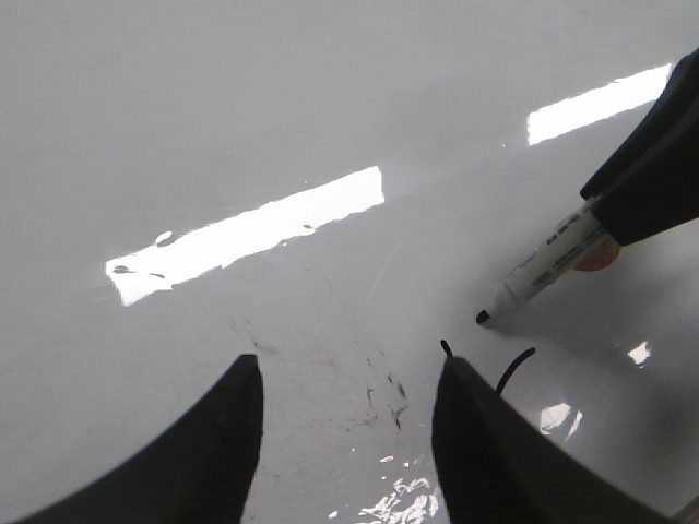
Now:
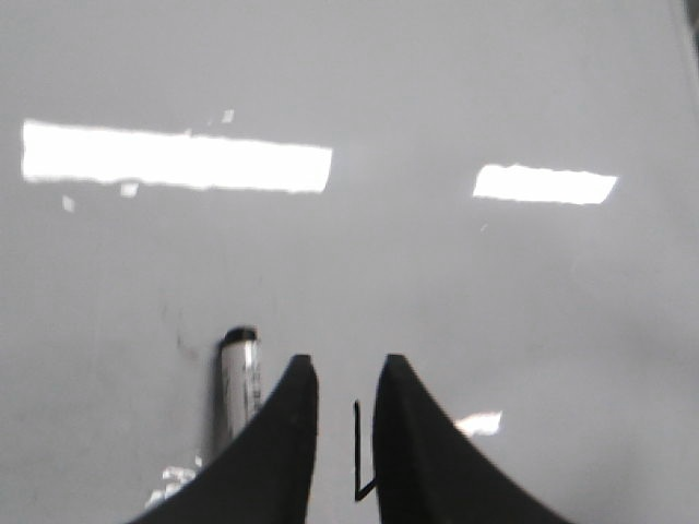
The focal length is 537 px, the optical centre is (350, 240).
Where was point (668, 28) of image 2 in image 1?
out of view
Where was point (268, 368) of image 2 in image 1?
[348, 341]
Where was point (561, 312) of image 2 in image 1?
hidden
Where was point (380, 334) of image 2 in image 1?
[444, 276]
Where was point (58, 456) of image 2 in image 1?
hidden
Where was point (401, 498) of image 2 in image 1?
on the gripper
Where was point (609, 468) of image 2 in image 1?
out of view
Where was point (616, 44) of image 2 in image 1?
out of view
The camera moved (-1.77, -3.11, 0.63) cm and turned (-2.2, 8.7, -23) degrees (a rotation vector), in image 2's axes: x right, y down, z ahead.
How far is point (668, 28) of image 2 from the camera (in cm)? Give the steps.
Match in image 1: out of view, so can't triangulate
Depth by eye: about 52.0 cm
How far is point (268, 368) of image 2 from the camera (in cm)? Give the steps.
Match in image 1: (348, 341)
Lens distortion: small
Corrected for the turn = (348, 341) rotated by (2.2, -8.7, 23) degrees = (232, 297)
Disparity in y = 297 - 368 = -71 px
Pixels from centre = 297 - 240 = 57 px
Depth = (focal length * move down - pixels from centre * move ahead) / disparity = (537 * (-3.11) - 57 * 0.63) / (-71) = (-1670.07 - 35.91) / (-71) = -1705.98 / (-71) = 24.0 cm
